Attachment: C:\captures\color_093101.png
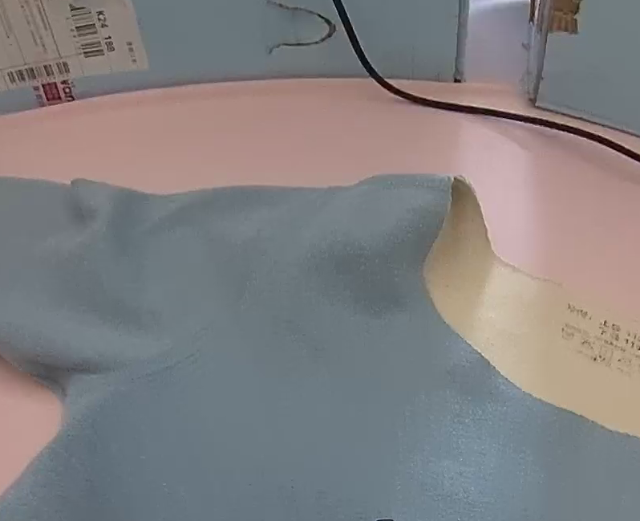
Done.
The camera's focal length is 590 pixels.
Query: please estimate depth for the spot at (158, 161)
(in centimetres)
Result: 27.7
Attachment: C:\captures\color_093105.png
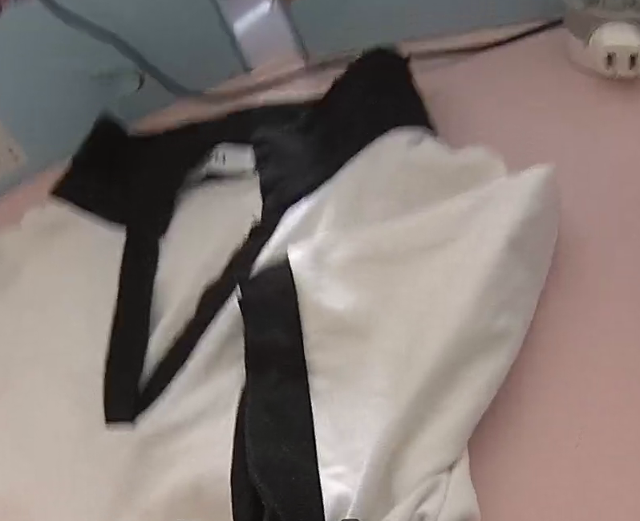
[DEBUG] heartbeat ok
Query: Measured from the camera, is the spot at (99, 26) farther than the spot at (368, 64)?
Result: Yes
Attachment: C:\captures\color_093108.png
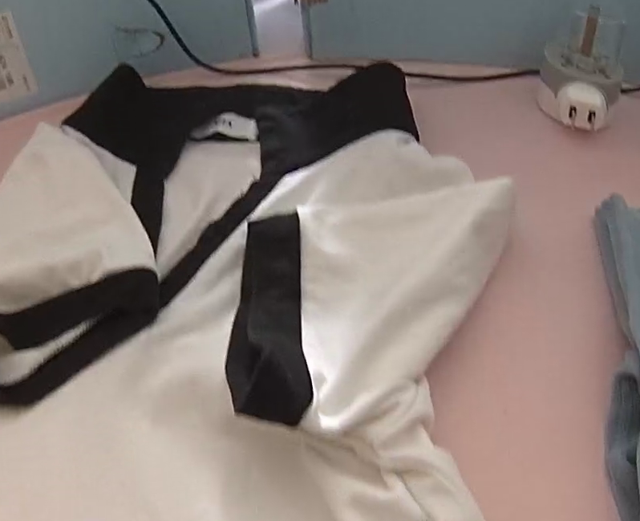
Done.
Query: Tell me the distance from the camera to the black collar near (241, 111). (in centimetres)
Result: 38.0
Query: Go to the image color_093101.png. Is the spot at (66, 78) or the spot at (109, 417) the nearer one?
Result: spot at (109, 417)
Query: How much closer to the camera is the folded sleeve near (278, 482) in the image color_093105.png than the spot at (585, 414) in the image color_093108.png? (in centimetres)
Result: 6.8
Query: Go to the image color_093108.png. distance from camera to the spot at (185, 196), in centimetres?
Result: 32.8
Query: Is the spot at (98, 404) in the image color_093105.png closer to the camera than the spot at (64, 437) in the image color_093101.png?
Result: No
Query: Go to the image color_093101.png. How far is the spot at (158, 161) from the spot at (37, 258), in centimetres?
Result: 7.6
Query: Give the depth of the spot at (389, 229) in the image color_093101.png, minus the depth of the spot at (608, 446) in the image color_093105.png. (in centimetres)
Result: 3.9
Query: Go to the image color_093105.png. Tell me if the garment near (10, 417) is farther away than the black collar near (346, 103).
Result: No
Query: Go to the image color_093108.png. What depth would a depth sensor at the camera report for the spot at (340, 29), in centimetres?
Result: 41.9
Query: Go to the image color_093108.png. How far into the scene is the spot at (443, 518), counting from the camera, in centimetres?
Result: 17.9
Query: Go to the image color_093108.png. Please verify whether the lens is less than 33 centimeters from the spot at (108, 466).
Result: Yes
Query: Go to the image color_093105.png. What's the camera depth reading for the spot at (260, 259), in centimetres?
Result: 25.3
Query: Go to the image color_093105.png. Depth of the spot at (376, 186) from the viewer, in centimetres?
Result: 24.7
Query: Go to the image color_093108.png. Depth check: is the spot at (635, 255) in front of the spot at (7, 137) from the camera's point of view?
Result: Yes
